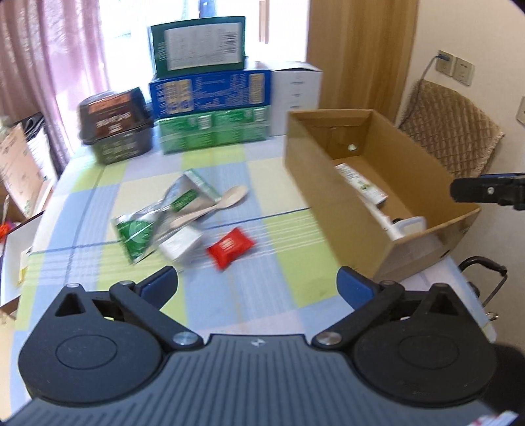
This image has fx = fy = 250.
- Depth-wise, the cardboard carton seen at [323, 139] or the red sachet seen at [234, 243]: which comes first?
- The red sachet
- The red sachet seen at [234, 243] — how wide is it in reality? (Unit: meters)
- 0.037 meters
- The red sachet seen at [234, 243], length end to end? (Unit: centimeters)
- 6.0 centimeters
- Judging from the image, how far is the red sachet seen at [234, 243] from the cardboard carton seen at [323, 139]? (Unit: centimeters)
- 30.5 centimeters
